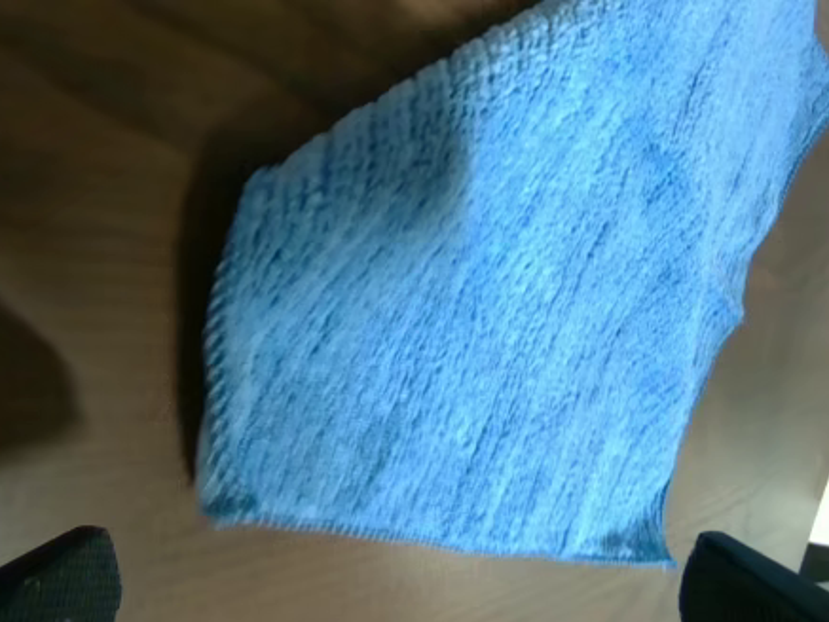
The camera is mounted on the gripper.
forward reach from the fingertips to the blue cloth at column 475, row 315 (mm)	93
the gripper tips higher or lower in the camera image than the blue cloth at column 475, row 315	lower
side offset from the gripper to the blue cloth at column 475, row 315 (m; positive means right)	0.024
